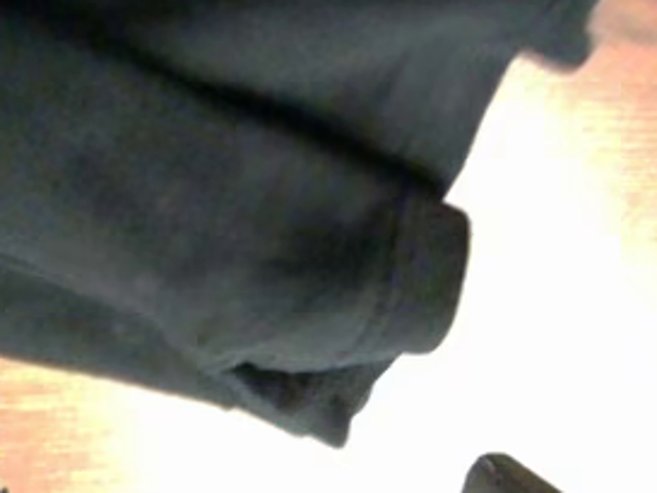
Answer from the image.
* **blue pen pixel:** blue pen not found
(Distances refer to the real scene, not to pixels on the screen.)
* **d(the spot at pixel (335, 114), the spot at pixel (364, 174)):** 0.7 inches
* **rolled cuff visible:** yep
